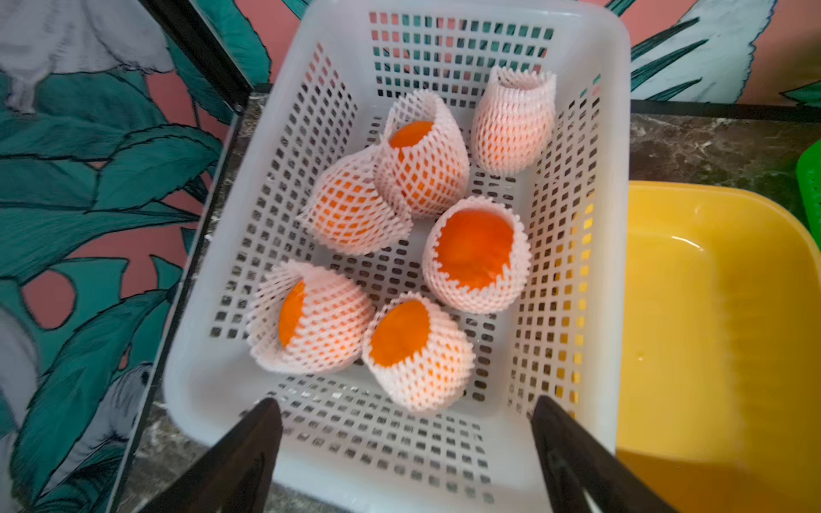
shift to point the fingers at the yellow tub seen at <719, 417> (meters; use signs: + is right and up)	[0.255, -0.130]
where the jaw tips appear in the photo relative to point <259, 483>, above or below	above
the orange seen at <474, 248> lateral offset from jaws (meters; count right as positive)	0.049
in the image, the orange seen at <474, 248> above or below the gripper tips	above
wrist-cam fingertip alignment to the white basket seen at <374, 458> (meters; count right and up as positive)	[-0.017, -0.095]
